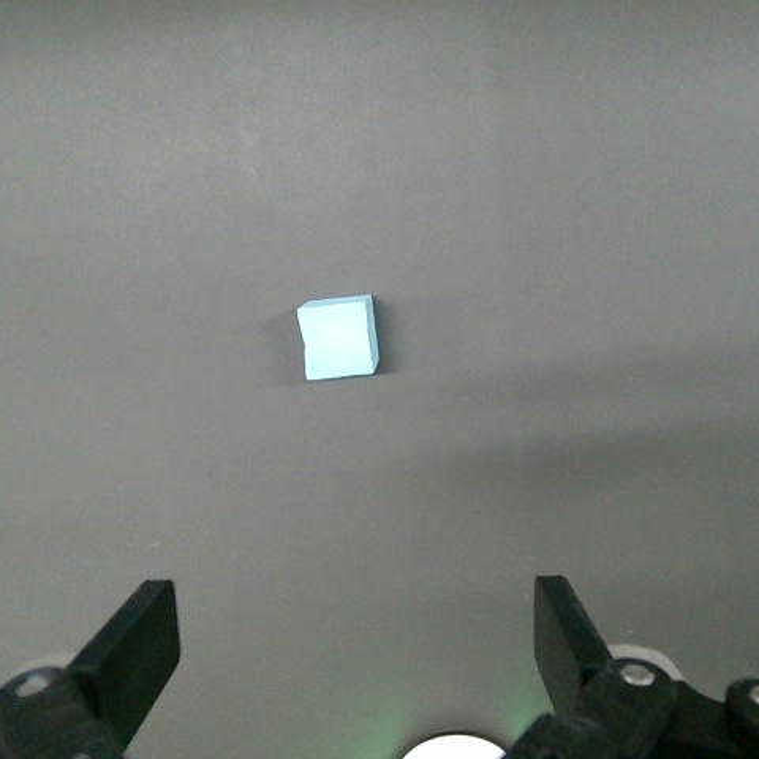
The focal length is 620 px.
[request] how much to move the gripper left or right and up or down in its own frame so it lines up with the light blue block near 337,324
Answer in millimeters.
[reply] In the gripper's own frame, pointing the fingers straight at the light blue block near 337,324 calls for a shift of 40 millimeters to the left and 83 millimeters up.
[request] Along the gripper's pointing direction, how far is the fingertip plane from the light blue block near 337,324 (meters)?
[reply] The along-axis distance from the fingertips to the light blue block near 337,324 works out to 0.360 meters.
